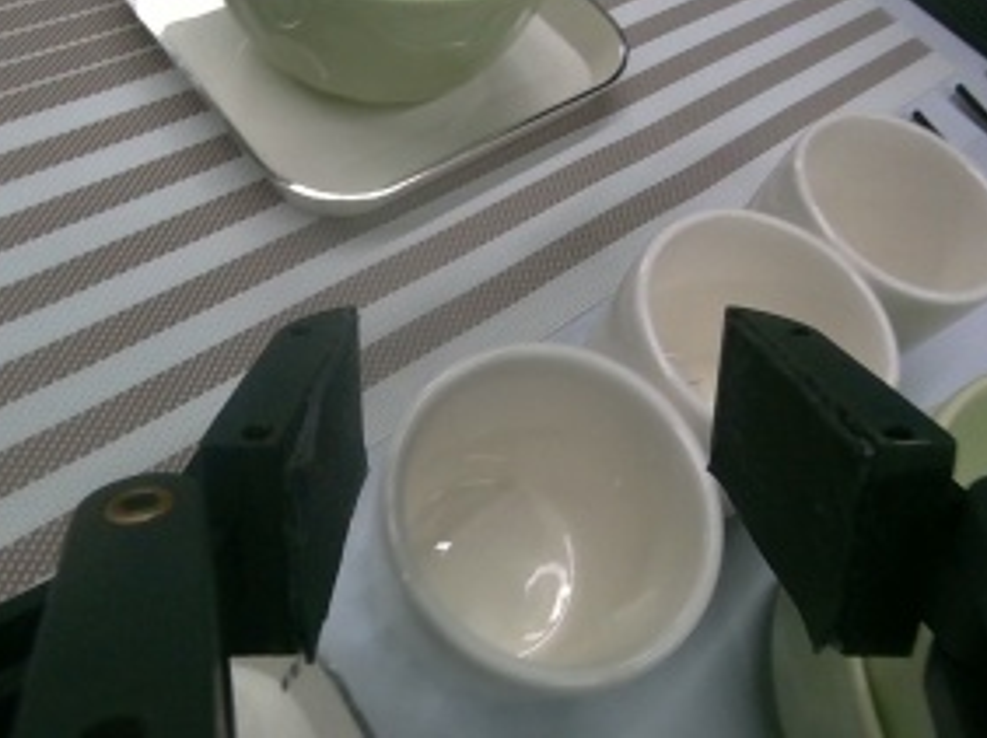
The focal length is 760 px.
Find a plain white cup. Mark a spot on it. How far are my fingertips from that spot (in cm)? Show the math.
Where the fingertips would meet: at (531, 367), depth: about 11.4 cm
Plain white cup: at (551, 501), depth: about 19.4 cm
Ahead = object depth - fingertip depth = 19.4 - 11.4 = 8.0 cm
Right of the fingertips: about 1.2 cm
Down from the fingertips: about 4.0 cm
Total distance = sqrt(ahead^2 + right^2 + down^2) = sqrt(8.0^2 + 1.2^2 + 4.0^2) = 9.0 cm
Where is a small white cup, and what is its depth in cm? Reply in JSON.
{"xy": [729, 257], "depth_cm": 19.0}
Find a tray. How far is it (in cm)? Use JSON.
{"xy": [344, 152], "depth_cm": 25.1}
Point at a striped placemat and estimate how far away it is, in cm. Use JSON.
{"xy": [26, 260], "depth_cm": 21.3}
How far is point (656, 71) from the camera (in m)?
0.31
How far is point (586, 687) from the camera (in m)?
0.12
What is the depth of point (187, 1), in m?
0.27
